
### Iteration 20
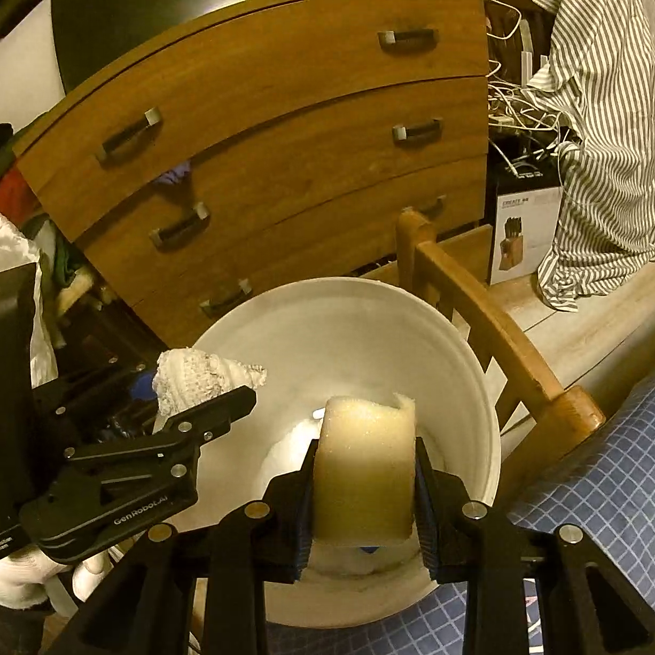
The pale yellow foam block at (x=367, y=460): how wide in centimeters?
Around 3.2cm, I'd say.

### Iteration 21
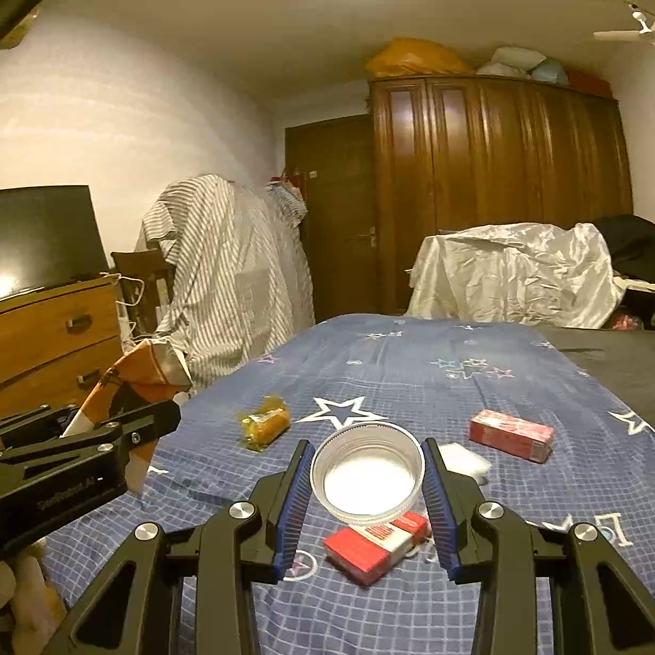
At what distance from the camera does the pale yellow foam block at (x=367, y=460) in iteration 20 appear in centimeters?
Depth: 9.9cm.
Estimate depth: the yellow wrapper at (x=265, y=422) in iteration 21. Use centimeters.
I'd estimate 47.4cm.
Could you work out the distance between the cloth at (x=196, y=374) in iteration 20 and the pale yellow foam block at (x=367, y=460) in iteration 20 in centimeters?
Around 11.1cm, point to point.
